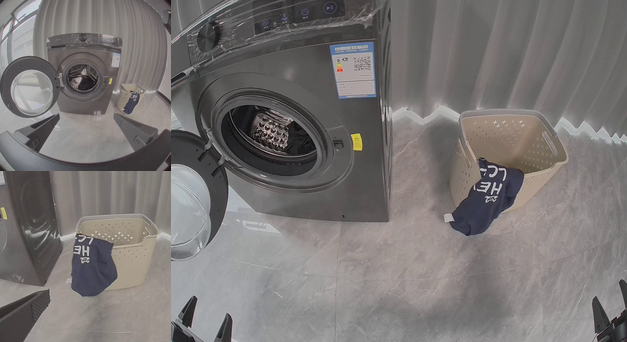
For the basket at (x=123, y=248) versus pixel (x=149, y=205), the deeper object is pixel (x=149, y=205).
As for pixel (x=140, y=258) and pixel (x=127, y=207), the farther away is pixel (x=127, y=207).
Of pixel (x=145, y=204) and pixel (x=35, y=208), the one nearer the lens is pixel (x=35, y=208).
The distance from the camera to pixel (x=53, y=190) is 93.1 cm.
The scene depth at pixel (x=147, y=226) is 65.1 cm.
